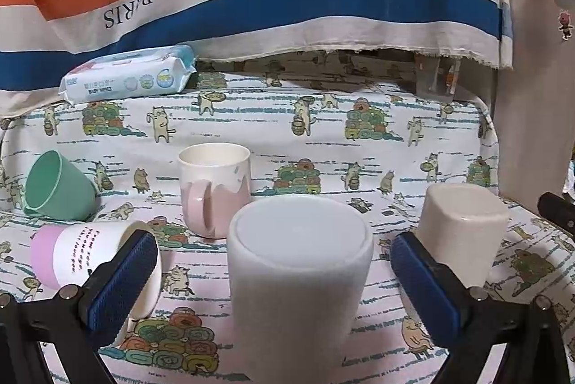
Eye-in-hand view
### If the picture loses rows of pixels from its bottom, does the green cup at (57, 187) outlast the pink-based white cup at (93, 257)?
yes

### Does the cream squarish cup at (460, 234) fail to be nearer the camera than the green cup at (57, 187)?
no

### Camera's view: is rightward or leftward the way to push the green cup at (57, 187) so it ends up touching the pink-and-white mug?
rightward

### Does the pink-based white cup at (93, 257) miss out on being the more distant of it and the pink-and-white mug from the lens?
yes

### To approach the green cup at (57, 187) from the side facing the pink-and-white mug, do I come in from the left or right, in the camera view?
right

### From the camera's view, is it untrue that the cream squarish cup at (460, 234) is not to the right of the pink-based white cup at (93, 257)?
yes

